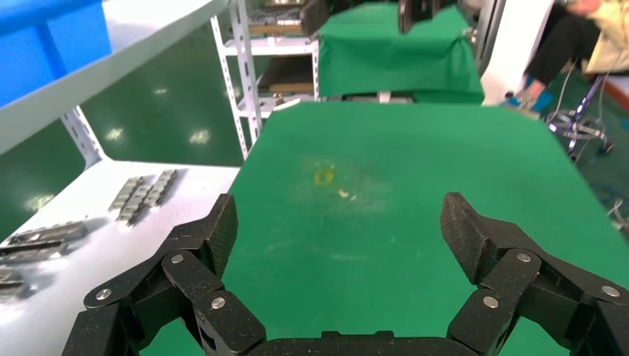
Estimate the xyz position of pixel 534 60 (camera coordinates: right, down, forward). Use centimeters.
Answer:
(118.7, -65.9, 173.1)

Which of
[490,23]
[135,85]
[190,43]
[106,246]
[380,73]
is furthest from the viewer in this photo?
[190,43]

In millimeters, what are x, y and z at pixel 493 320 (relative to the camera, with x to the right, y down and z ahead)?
(44, 34, 78)

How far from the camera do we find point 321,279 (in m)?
0.418

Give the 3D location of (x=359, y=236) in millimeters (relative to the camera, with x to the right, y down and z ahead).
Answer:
(65, 79, 474)

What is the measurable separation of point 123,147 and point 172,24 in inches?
81.39

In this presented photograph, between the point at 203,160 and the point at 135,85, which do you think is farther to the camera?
the point at 135,85

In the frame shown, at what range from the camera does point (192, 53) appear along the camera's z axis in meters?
3.337

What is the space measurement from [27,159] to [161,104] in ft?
3.030

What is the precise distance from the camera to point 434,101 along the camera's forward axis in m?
1.376

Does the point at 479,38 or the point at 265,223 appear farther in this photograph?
the point at 479,38

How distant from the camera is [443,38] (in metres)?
1.204

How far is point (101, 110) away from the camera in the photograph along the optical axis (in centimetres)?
250.2

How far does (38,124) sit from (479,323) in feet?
0.988

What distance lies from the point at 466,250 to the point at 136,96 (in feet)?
9.973

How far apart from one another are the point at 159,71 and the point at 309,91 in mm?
1926

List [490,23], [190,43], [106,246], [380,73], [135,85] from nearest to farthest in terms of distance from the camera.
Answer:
[106,246] → [380,73] → [490,23] → [135,85] → [190,43]

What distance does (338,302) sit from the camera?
394 mm

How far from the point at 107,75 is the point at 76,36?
3.7 centimetres

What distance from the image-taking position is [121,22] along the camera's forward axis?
1.290 feet

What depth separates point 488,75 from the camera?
1890 mm

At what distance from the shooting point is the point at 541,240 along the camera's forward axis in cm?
46.0

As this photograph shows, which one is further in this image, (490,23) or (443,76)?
(490,23)
